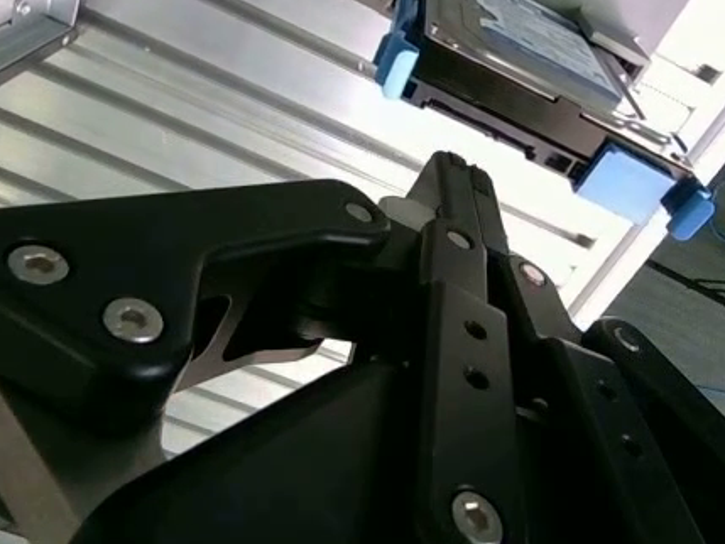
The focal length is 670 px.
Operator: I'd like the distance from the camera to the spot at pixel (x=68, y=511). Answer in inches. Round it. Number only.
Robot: 3
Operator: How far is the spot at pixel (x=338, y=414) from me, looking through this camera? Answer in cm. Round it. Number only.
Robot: 8
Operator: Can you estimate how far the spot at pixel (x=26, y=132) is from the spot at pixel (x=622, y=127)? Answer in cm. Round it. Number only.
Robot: 34
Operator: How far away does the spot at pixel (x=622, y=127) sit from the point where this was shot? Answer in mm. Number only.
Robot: 210
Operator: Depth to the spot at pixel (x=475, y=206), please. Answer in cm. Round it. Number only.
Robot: 14
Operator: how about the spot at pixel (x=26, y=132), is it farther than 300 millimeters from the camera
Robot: Yes.
